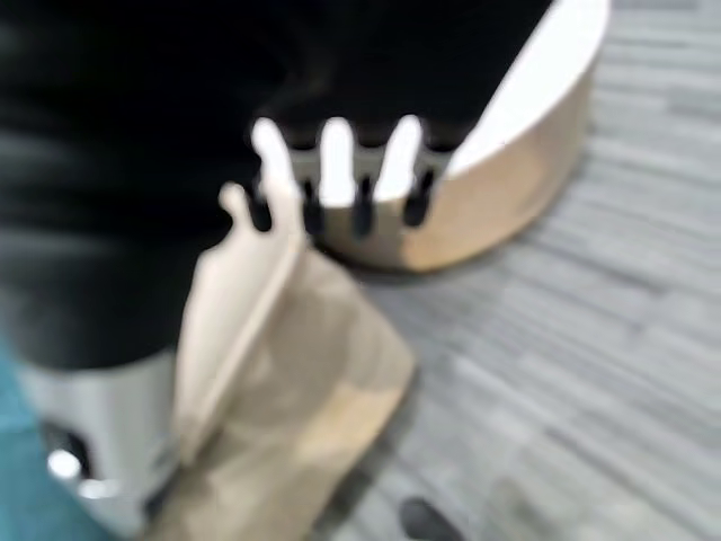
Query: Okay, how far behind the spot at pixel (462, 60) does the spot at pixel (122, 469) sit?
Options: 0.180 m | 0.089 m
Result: 0.089 m
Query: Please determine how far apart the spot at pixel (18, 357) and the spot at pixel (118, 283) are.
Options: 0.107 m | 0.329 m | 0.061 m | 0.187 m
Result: 0.061 m
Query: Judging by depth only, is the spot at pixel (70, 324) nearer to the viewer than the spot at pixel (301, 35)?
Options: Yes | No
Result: No
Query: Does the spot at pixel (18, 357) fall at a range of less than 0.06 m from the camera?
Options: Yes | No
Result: No
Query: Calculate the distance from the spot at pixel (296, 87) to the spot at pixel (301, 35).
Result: 0.010 m
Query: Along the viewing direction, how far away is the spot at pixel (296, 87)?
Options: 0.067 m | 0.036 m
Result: 0.067 m
